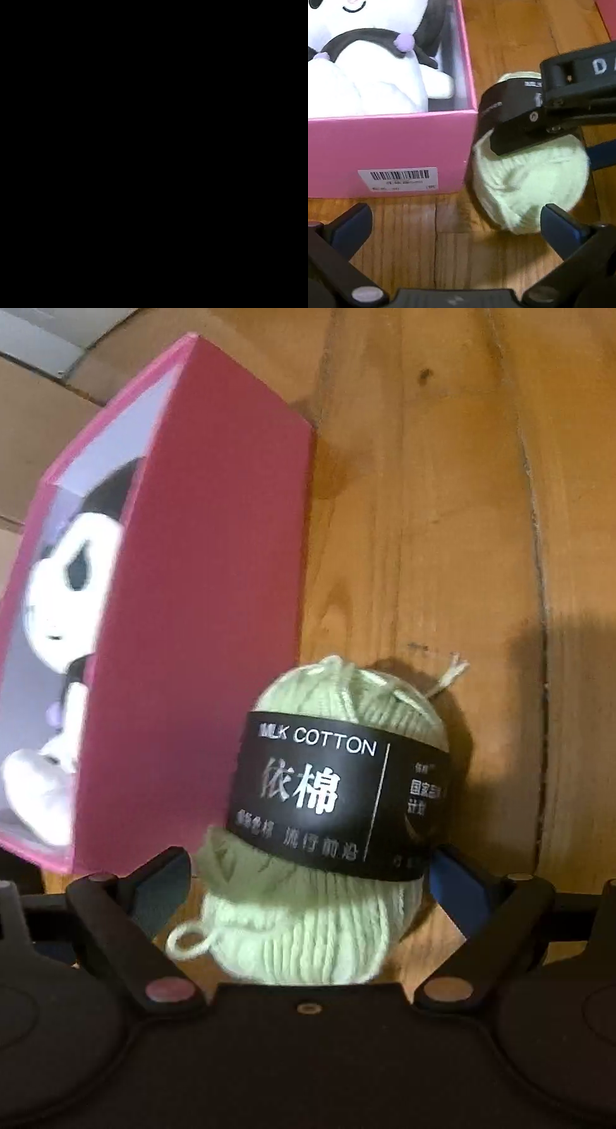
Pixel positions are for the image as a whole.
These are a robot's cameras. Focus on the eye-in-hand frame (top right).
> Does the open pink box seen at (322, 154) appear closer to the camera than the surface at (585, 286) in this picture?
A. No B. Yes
A.
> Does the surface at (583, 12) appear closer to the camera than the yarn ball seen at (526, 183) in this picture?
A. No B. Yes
A.
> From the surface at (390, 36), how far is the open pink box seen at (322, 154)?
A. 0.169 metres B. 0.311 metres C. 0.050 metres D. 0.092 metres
D.
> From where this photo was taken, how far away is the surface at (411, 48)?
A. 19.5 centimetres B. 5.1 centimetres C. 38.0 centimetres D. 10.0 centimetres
A.
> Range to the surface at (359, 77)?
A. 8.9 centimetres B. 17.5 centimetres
B.
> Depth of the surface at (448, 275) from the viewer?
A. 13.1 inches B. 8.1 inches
B.
